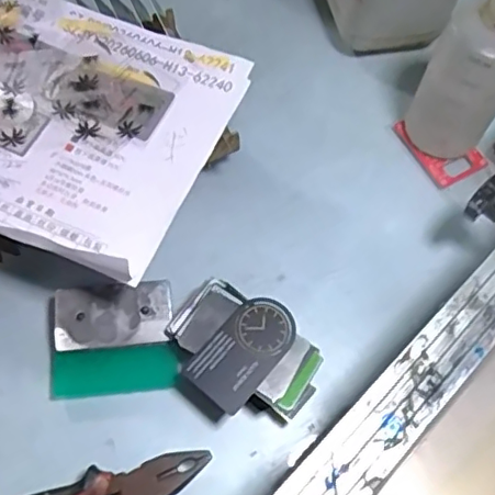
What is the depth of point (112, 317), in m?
0.48
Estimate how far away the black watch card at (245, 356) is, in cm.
45.6
